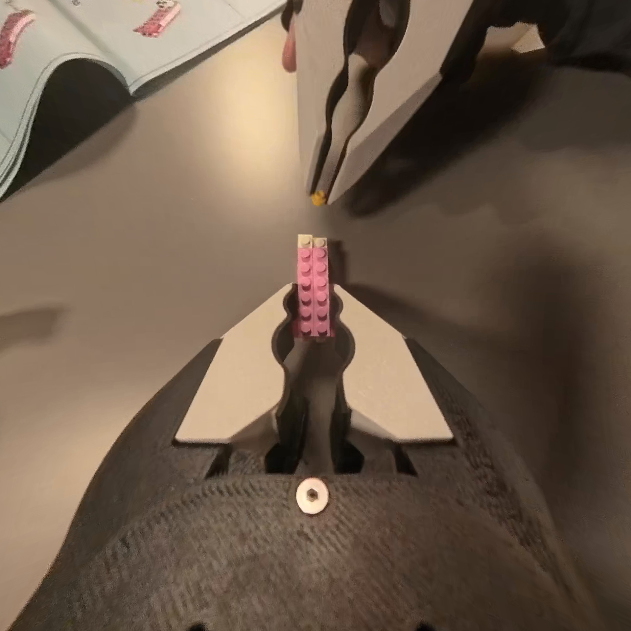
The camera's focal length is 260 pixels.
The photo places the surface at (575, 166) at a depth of 17.4cm.
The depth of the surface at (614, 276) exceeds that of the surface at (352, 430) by 8.5cm.
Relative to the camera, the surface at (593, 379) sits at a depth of 14.4cm.
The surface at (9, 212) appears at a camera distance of 16.3cm.
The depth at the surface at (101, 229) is 16.1cm.
